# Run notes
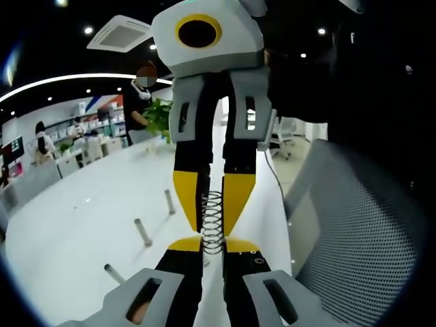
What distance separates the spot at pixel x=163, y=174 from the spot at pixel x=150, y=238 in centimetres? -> 31.0 centimeters.
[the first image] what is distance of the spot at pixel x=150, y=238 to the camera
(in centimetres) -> 22.6 centimeters.
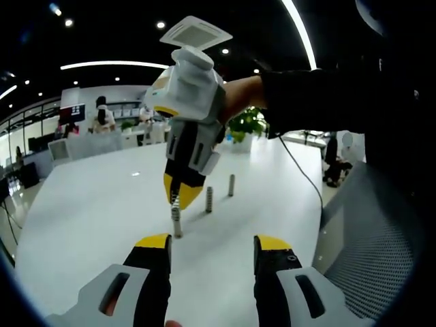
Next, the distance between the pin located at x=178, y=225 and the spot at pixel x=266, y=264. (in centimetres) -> 17.7 centimeters.
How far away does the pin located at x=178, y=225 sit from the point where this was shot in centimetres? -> 21.8 centimeters.
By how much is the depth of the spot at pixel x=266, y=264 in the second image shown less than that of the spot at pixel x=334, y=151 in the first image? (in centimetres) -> 11.7 centimeters.
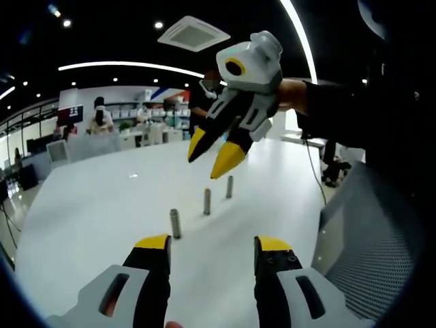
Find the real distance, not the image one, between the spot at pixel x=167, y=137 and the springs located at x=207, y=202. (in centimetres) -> 302.5 centimeters.
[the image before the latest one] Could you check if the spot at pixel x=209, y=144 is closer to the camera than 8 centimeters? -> No.
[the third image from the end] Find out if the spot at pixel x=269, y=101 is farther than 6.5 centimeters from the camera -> Yes.
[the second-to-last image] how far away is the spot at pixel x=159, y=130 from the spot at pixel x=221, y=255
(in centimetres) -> 294.4 centimeters.
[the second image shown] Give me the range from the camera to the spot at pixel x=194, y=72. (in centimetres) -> 10.3 centimeters.
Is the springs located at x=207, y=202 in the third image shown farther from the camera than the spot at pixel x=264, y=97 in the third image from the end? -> Yes.
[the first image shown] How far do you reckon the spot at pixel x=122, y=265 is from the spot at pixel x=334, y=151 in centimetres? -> 40.8 centimeters.
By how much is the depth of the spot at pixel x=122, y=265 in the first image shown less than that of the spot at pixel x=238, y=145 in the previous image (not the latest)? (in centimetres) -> 76.9 centimeters.
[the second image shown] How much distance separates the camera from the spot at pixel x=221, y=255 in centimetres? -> 19.1 centimeters.
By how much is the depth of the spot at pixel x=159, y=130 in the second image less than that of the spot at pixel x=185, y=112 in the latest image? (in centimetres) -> 152.1 centimeters.
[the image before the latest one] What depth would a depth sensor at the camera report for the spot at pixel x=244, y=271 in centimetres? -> 16.2 centimeters.
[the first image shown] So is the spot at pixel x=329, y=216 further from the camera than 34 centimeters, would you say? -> No.
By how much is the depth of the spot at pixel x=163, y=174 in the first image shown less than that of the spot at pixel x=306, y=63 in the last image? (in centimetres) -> 188.0 centimeters.
